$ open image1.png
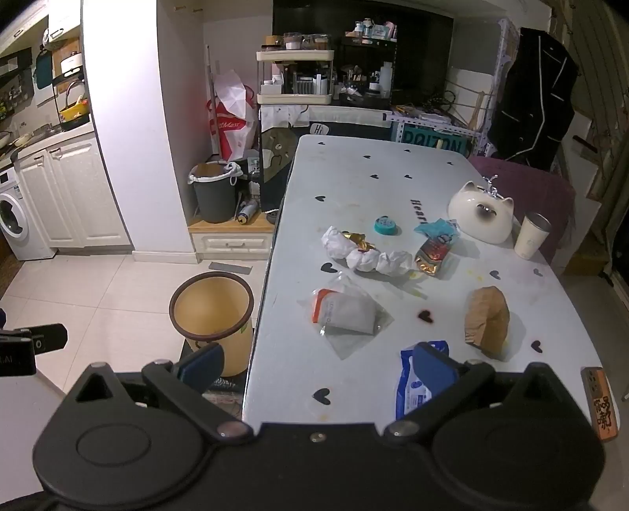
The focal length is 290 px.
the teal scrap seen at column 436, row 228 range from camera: 57.3 centimetres.
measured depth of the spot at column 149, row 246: 153.0 centimetres.
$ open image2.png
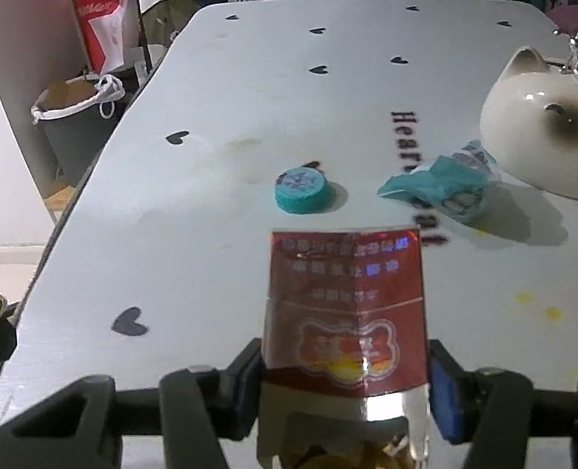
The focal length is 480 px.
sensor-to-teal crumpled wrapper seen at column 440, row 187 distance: 34.2 centimetres.
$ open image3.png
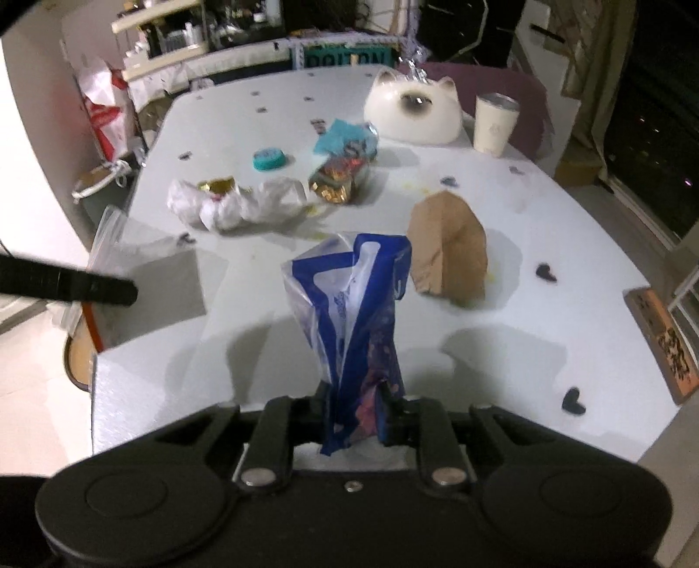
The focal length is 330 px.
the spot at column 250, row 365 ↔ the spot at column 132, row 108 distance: 123.0 centimetres.
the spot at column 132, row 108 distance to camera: 83.8 centimetres.
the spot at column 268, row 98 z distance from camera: 66.1 centimetres.
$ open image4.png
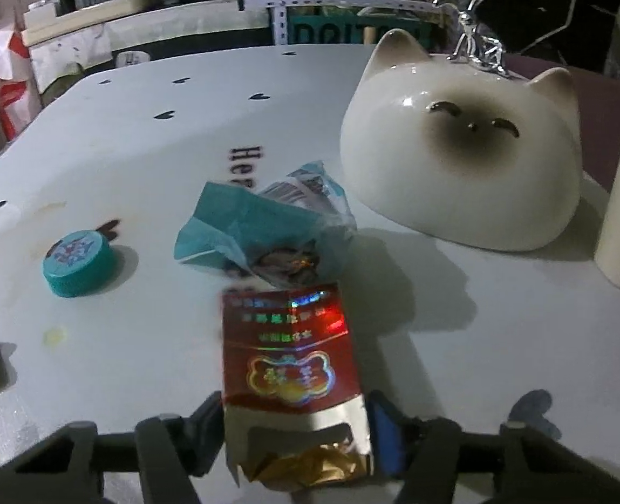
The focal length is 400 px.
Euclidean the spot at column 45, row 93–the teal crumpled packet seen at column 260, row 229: 98.7 centimetres.
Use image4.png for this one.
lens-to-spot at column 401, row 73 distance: 22.7 centimetres.
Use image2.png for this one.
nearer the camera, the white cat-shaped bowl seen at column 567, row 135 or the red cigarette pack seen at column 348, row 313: The red cigarette pack.
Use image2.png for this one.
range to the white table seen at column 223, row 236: 41.1 centimetres.
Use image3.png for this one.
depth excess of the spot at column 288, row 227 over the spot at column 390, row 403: 26.1 centimetres.
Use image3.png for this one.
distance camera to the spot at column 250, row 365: 26.2 centimetres.
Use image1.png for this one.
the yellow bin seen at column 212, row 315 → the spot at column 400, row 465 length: 97.3 centimetres.
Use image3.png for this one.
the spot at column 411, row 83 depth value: 44.2 centimetres.
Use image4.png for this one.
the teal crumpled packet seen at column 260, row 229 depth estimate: 15.8 centimetres.
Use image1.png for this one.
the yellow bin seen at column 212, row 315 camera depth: 93.5 centimetres.
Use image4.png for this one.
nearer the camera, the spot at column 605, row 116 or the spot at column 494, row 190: The spot at column 494, row 190.
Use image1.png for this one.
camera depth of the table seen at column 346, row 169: 86.7 centimetres.
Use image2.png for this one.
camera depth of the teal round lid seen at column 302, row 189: 42.1 centimetres.
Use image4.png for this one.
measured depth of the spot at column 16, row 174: 35.9 centimetres.
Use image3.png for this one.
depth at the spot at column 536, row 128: 118.4 centimetres.
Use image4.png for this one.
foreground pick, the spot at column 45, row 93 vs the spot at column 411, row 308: The spot at column 411, row 308.
